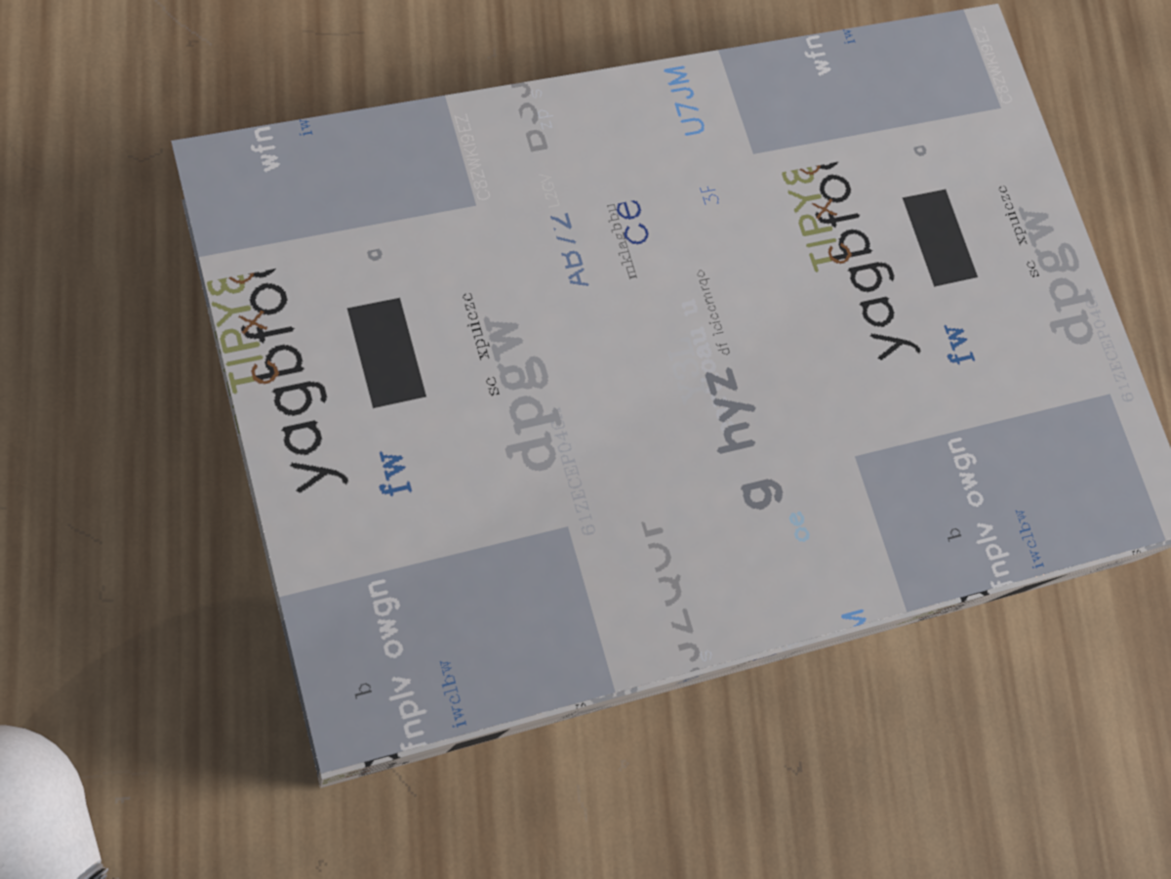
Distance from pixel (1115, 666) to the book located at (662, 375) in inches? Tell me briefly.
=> Somewhere around 5.2 inches.
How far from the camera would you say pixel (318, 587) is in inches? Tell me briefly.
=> Maybe 11.6 inches.
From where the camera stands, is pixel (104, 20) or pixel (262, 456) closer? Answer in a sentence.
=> Pixel (262, 456) is closer.
